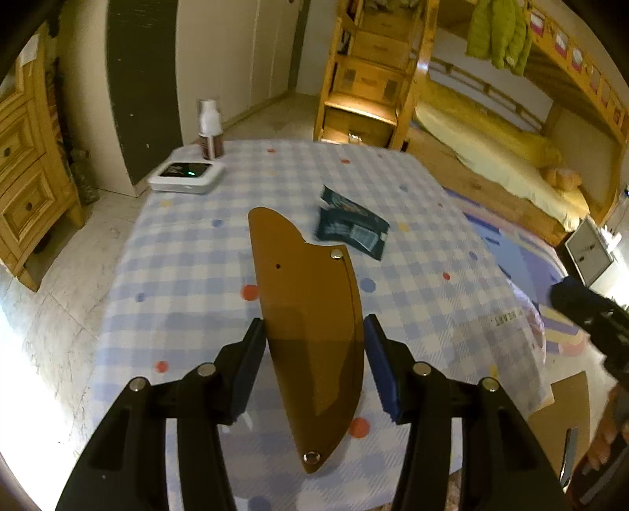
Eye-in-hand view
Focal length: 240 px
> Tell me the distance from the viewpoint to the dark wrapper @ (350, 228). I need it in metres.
Approximately 0.23 m
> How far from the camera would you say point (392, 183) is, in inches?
Approximately 13 in
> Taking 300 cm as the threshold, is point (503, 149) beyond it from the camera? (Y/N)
N
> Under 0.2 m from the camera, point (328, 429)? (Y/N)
Y
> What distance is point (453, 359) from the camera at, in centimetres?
Approximately 17 cm
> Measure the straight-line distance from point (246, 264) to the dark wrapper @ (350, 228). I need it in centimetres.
Approximately 10 cm
